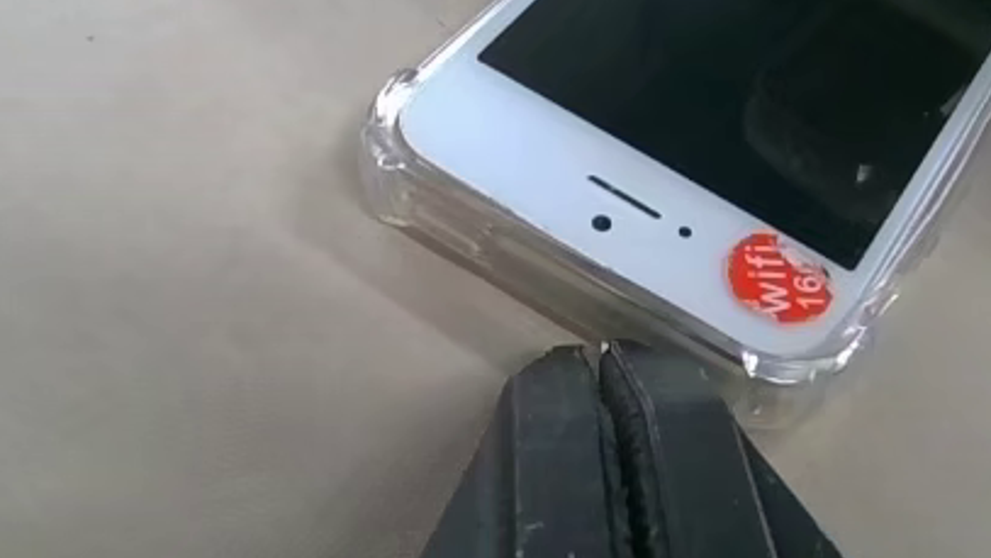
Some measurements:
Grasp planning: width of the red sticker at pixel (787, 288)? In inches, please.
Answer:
0.5
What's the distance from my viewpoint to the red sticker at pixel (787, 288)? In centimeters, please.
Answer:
10.3
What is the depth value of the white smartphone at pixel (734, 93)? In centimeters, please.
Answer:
11.9
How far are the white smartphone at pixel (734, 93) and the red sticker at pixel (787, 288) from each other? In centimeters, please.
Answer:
3.0
